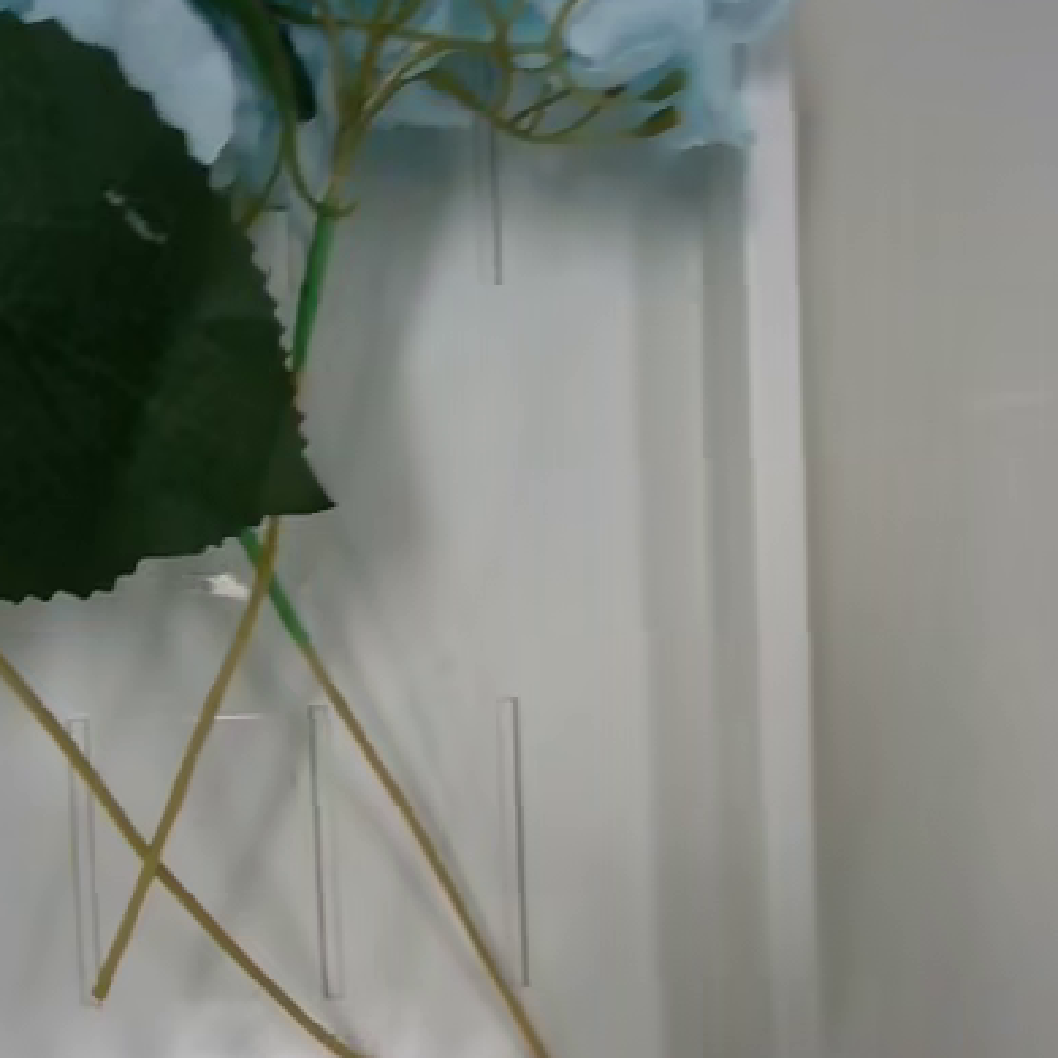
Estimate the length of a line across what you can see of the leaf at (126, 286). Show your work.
Physical size ≈ 7.9 cm
Opposite edges: (126, 85), (126, 571)
Apparent size = 571 − 85 = 486 px
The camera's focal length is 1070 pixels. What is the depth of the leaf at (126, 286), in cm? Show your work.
Distance = focal length × physical size / apparent size = 1070 × 7.9 / 486 = 17.4 cm
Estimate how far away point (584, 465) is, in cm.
26.7
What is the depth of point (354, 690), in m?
0.27
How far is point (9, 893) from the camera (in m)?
0.26
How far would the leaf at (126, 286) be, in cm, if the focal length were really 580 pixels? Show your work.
Distance = focal length × physical size / apparent size = 580 × 7.9 / 486 = 9.4 cm
